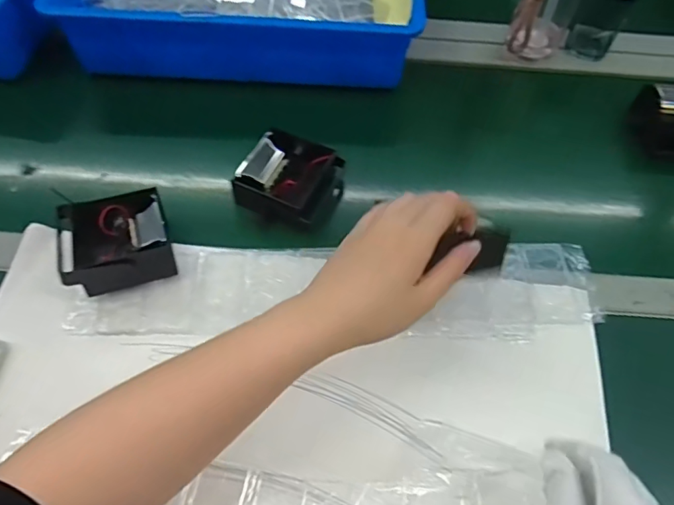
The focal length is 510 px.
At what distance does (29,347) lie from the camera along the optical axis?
1.470 feet

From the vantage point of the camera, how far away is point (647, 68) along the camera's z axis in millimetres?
719

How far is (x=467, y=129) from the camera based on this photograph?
32.28 inches

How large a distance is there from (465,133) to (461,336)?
1.485 ft

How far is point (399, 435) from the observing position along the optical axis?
1.398 feet

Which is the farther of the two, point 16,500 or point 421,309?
point 421,309

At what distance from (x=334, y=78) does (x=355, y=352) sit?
34.1cm

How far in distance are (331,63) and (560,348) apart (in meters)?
0.400

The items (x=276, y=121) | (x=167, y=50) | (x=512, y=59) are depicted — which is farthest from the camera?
(x=276, y=121)

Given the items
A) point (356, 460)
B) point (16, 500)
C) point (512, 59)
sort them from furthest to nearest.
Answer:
point (512, 59), point (356, 460), point (16, 500)

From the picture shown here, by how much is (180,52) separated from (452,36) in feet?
1.186

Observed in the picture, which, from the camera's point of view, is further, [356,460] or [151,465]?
[356,460]

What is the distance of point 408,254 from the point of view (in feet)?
1.125

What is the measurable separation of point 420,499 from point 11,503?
27.7cm

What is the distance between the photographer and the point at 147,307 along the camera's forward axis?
0.472m

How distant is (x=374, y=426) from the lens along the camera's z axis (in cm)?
43.1

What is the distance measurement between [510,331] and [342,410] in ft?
0.562

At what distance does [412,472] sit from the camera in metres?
0.410

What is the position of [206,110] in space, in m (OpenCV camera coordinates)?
(-0.192, -0.209, 0.753)

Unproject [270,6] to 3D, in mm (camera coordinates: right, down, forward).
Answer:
(-78, -288, 603)

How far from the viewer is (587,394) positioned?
0.449 meters

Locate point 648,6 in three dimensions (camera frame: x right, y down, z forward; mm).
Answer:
(567, -447, 935)

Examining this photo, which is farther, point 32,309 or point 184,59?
point 184,59
